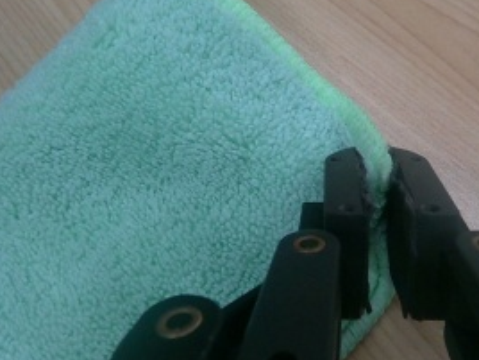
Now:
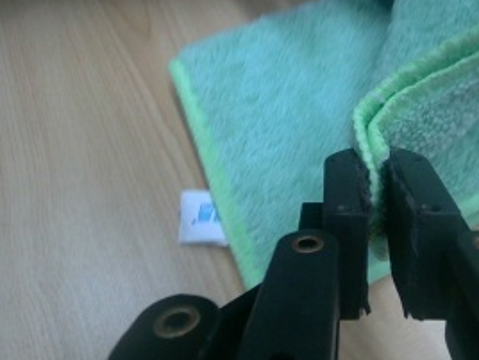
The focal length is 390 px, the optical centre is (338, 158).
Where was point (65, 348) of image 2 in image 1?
out of view
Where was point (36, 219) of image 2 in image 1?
out of view
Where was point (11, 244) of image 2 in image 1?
out of view
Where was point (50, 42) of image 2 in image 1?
out of view
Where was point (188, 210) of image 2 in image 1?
out of view
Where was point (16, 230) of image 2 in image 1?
out of view
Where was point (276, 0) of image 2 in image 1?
out of view
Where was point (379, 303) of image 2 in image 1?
out of view
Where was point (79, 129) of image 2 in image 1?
out of view
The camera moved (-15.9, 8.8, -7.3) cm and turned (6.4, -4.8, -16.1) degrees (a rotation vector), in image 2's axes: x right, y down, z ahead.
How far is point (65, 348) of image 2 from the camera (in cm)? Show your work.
Match in image 1: out of view, so can't triangulate
Depth by eye: about 13.8 cm
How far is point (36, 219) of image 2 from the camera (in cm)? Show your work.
Match in image 1: out of view, so can't triangulate
Depth by eye: about 16.0 cm
